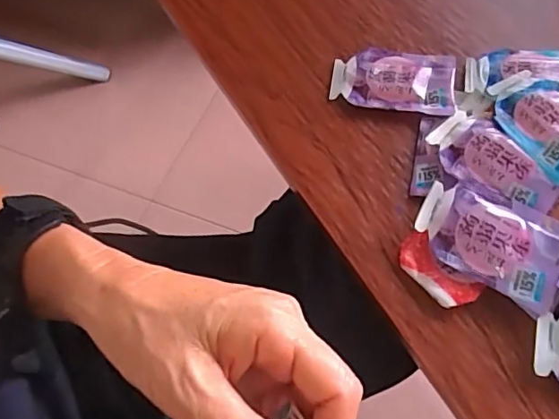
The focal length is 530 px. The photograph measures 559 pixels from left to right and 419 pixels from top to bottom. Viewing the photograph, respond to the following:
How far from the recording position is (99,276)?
24.6cm

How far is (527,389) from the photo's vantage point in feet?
0.825

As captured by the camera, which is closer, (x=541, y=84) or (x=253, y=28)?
(x=541, y=84)

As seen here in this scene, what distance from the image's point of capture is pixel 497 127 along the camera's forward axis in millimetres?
294

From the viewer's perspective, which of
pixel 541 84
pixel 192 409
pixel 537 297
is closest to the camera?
pixel 192 409

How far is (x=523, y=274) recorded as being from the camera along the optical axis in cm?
25.7

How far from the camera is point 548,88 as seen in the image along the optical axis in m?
0.298

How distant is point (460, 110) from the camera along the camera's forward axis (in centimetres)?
31.3

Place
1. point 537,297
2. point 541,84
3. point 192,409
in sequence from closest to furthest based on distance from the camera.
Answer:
point 192,409, point 537,297, point 541,84

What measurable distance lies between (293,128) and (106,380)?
216 mm

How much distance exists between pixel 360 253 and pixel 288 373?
0.085 m

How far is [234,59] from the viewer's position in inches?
13.54

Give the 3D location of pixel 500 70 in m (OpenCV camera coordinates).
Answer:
(0.141, -0.088, 0.316)

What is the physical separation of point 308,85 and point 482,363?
0.191m

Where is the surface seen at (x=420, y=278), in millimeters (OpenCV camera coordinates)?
(74, 36, 273)

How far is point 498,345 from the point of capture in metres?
0.260

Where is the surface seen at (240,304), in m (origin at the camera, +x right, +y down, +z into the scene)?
(-0.015, 0.039, 0.227)

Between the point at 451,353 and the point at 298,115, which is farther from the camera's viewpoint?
the point at 298,115

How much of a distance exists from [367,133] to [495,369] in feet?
0.483

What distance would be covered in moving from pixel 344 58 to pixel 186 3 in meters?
0.116

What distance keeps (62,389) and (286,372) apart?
197 mm

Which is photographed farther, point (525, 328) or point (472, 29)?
point (472, 29)

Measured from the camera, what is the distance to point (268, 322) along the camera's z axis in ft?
0.728
